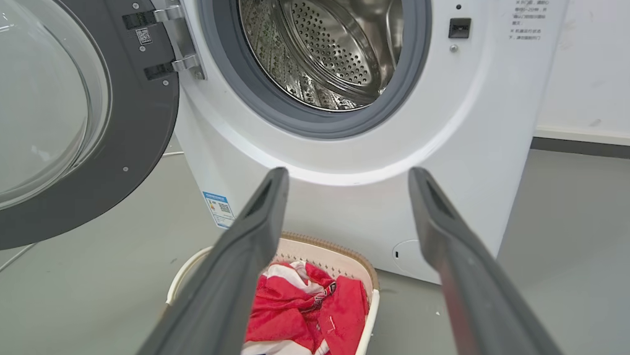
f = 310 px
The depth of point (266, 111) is 52.0 centimeters.
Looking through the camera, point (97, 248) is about 85.1 centimeters away.
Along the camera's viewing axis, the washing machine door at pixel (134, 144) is 50.2 centimeters out.
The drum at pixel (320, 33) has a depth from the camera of 77.8 centimeters.
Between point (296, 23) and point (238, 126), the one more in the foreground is point (238, 126).
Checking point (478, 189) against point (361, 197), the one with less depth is point (478, 189).
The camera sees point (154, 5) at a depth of 46.5 centimeters.
